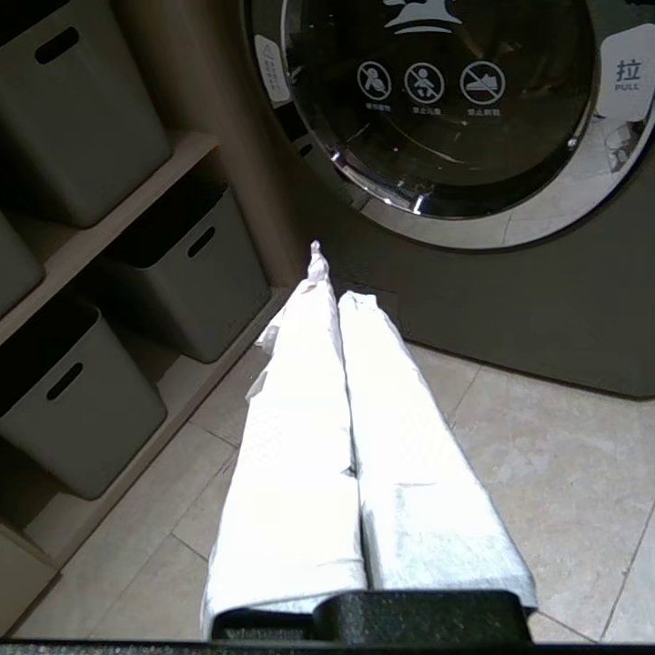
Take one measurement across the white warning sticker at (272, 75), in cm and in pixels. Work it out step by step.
Physical size ≈ 9.4 cm
Endpoints: (264, 37), (279, 102)
Size in the image = √((279 − 264)² + (102 − 37)²) = 67 px
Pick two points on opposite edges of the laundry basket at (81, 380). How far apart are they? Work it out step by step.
Physical size ≈ 25.0 cm
Endpoints: (22, 449), (117, 339)
Size in the image = √((117 − 22)² + (449 − 339)²) = 145 px
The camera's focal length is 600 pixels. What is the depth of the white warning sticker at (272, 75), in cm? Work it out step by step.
Depth = focal length × physical size / size in the image = 600 × 9.4 / 67 = 84.2 cm
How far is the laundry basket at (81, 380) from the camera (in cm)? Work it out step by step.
Depth = focal length × physical size / size in the image = 600 × 25.0 / 145 = 103.4 cm
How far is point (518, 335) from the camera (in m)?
1.008
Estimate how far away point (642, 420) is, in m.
0.966
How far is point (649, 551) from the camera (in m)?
0.839
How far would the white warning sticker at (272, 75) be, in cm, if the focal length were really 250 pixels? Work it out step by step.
Depth = focal length × physical size / size in the image = 250 × 9.4 / 67 = 35.1 cm
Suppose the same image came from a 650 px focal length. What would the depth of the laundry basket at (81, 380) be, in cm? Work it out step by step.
Depth = focal length × physical size / size in the image = 650 × 25.0 / 145 = 112.1 cm
